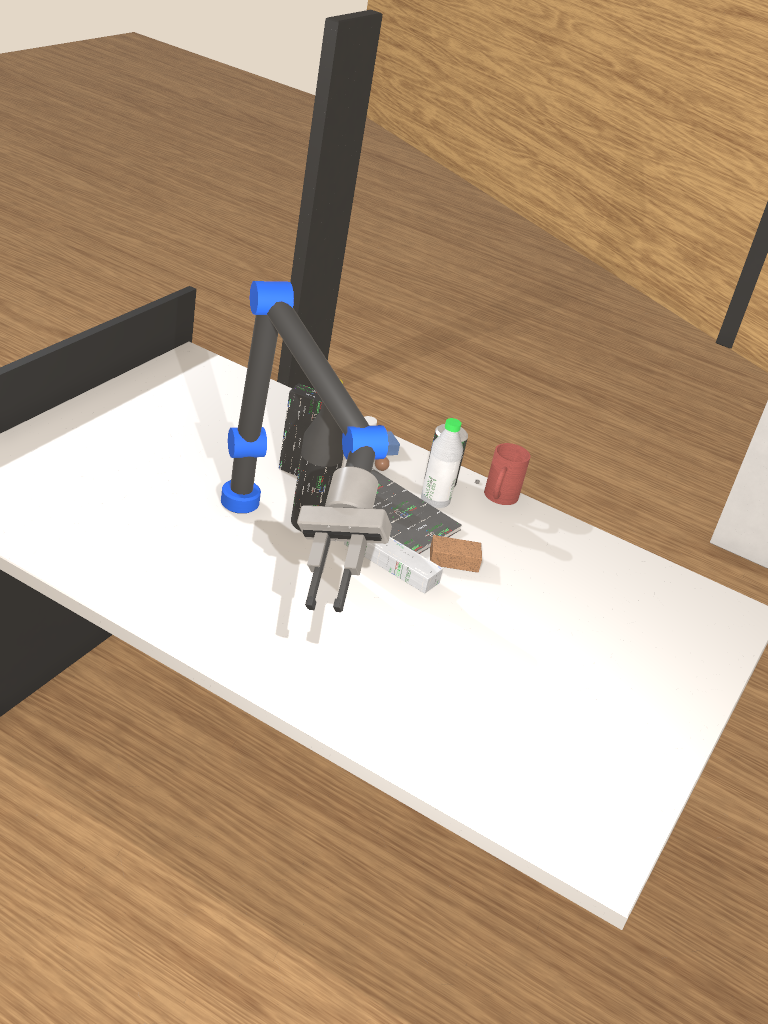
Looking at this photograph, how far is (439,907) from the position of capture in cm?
242.9

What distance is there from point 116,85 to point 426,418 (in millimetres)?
3686

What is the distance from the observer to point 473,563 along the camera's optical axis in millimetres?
2122

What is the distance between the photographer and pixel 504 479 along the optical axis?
2.30 meters

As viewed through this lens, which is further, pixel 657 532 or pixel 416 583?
pixel 657 532

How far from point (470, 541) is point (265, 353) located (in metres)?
0.52

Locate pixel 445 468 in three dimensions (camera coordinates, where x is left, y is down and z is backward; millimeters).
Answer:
(-118, -83, -2234)

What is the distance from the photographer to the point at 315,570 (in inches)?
69.14

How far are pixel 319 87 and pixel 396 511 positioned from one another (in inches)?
67.74

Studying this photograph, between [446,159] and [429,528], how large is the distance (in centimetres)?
465.2

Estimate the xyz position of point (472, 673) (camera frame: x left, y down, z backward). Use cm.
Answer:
(-14.5, 26.4, -190.5)

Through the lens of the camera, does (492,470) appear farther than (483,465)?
No

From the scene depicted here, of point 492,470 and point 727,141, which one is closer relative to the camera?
point 492,470

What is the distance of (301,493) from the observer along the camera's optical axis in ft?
6.91

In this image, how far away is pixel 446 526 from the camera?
221.7 cm

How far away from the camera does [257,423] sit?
81.04 inches

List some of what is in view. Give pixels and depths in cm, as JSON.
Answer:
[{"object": "mug", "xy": [507, 474], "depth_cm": 229.4}]

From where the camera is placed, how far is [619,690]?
193.3 centimetres
